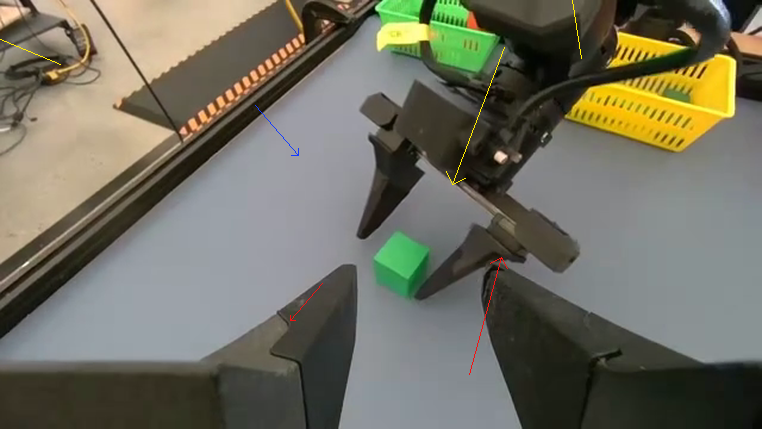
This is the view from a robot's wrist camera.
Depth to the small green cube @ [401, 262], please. I'd say 10.7in.
